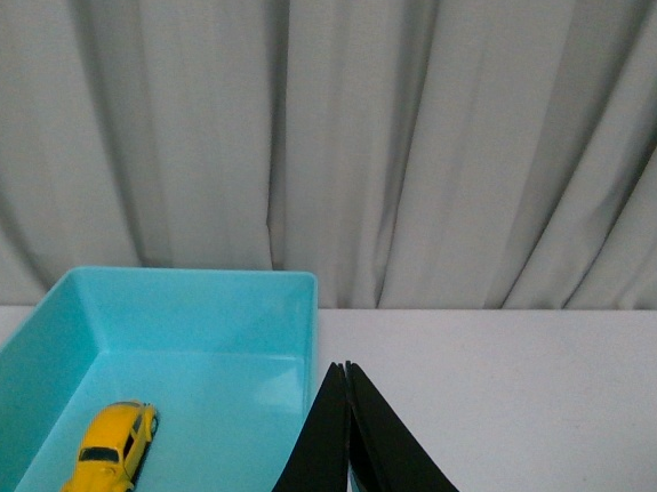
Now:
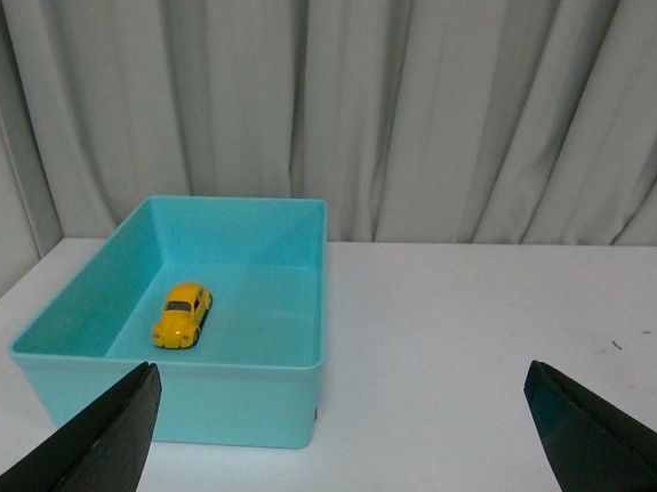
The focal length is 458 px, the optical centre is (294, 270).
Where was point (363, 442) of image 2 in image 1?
hidden
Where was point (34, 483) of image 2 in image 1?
on the gripper
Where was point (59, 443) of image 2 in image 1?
on the gripper
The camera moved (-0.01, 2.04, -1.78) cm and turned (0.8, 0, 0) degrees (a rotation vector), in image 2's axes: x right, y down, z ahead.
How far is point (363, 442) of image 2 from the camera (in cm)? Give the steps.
Match in image 1: hidden, so can't triangulate
Depth ≈ 39.2 cm
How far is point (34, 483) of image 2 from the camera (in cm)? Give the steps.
Match in image 1: it moves with the camera, so can't triangulate
Depth ≈ 6.5 cm
